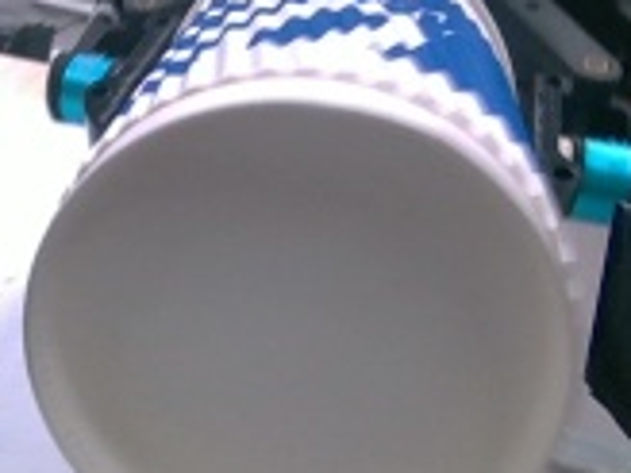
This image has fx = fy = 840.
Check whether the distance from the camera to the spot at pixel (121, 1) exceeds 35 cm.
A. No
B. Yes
A
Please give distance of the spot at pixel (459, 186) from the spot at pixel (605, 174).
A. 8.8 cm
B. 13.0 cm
A
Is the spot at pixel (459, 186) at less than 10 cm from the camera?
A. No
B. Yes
B
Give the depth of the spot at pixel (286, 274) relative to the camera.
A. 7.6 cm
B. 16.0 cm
A
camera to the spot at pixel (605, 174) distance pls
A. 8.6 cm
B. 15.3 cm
B
